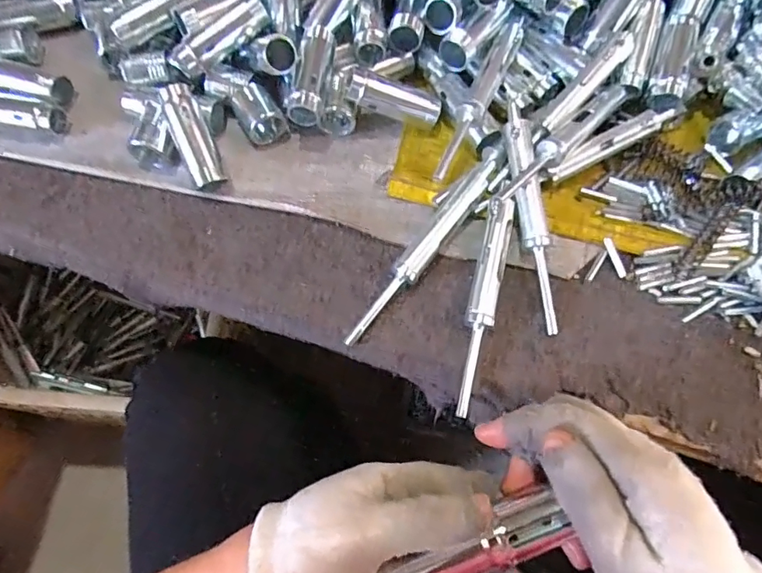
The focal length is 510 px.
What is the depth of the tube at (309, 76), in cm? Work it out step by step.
Edge pixels: (324, 27), (298, 126)
Physical size ≈ 7.3 cm
Apparent size = sqrt((324 - 298)^2 + (126 - 27)^2) = 102 px
Distance from the camera = focal length * physical size / apparent size = 510 * 7.3 / 102 = 36.5 cm
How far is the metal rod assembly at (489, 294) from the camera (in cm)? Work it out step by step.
Edge pixels: (503, 199), (460, 418)
Physical size ≈ 14.1 cm
Apparent size = sqrt((503 - 460)^2 + (418 - 199)^2) = 223 px
Distance from the camera = focal length * physical size / apparent size = 510 * 14.1 / 223 = 32.2 cm
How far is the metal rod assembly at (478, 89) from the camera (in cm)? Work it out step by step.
Edge pixels: (520, 17), (437, 181)
Physical size ≈ 13.2 cm
Apparent size = sqrt((520 - 437)^2 + (181 - 17)^2) = 184 px
Distance from the camera = focal length * physical size / apparent size = 510 * 13.2 / 184 = 36.6 cm
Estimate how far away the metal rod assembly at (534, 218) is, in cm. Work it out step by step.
Edge pixels: (513, 102), (550, 335)
Physical size ≈ 15.8 cm
Apparent size = sqrt((550 - 513)^2 + (335 - 102)^2) = 236 px
Distance from the camera = focal length * physical size / apparent size = 510 * 15.8 / 236 = 34.1 cm
